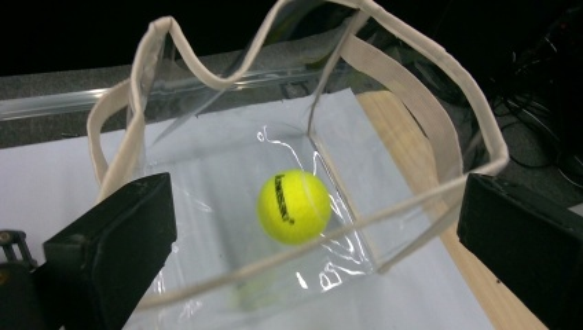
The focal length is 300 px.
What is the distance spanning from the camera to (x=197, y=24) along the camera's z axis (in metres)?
1.147

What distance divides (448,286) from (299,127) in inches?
10.76

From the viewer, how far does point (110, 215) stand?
6.3cm

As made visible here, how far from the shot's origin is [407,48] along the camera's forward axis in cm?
25.1

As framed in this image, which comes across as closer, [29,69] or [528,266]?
[528,266]

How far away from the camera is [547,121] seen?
148.1 centimetres

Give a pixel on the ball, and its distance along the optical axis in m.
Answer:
[293,206], 0.298 m

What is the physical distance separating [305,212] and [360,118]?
0.713 ft

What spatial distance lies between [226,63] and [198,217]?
106.7cm

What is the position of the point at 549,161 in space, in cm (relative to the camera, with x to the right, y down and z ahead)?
(119.1, -1.3, 136.7)

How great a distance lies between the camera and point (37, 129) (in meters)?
1.077

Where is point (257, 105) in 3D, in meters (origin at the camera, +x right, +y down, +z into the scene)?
(-0.048, -0.086, 0.436)

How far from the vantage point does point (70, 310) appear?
0.180 feet

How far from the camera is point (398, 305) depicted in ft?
1.065

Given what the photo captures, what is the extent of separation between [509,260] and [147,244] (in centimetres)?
9.0

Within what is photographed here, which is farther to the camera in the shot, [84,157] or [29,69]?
[29,69]

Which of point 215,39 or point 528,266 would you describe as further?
point 215,39

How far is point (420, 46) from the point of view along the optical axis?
0.240 m
